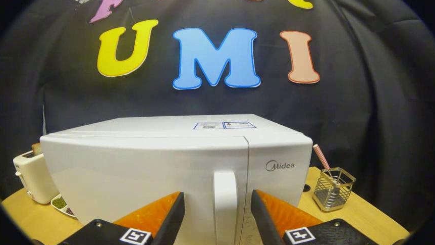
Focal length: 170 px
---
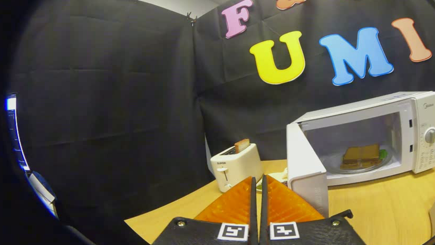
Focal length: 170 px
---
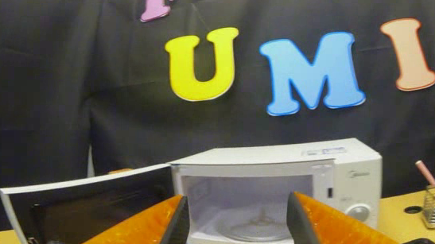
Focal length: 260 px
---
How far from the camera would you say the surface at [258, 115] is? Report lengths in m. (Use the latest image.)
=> 0.880 m
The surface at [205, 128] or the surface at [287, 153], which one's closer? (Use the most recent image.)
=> the surface at [287, 153]
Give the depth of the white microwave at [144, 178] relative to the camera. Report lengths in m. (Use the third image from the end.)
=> 0.149 m
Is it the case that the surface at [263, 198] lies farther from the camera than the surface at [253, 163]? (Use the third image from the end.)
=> no
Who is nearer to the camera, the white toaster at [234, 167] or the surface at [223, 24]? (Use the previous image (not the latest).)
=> the white toaster at [234, 167]
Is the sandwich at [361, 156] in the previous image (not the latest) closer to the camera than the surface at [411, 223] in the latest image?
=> yes
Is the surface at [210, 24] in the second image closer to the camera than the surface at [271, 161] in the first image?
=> no
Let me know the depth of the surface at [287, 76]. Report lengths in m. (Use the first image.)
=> 0.580 m
